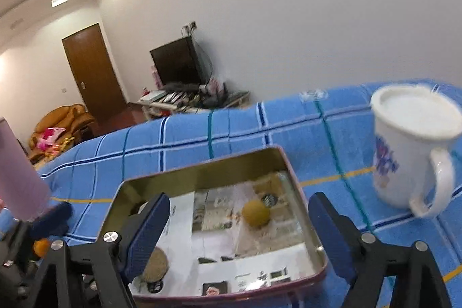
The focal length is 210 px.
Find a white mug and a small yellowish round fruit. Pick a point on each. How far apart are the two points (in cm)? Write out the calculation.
White mug: at (403, 129), depth: about 11.5 cm
Small yellowish round fruit: at (255, 213), depth: about 18.5 cm
Gap in the image plane: about 12.9 cm
Depth gap = 18.5 - 11.5 = 7.0 cm
Distance = sqrt(gap in the image plane^2 + depth gap^2) = sqrt(12.9^2 + 7.0^2) = 14.7 cm
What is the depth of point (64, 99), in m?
3.039
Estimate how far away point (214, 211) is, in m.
0.220
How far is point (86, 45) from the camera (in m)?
3.117
